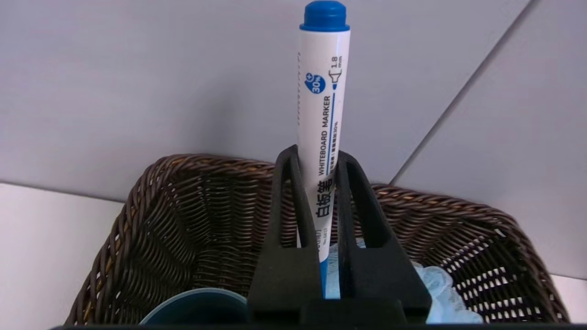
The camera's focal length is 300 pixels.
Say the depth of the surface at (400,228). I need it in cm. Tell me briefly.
Seen from the camera, the surface at (400,228) lies at a depth of 26.5 cm.
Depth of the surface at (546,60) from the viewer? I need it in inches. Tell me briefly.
The range from the camera to the surface at (546,60) is 5.9 in.
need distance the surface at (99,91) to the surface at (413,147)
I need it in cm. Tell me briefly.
Between the surface at (99,91) and the surface at (413,147), the distance is 21.6 cm.
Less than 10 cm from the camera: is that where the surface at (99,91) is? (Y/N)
N
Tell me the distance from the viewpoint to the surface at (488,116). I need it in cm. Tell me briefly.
The camera sees the surface at (488,116) at a depth of 18.1 cm.
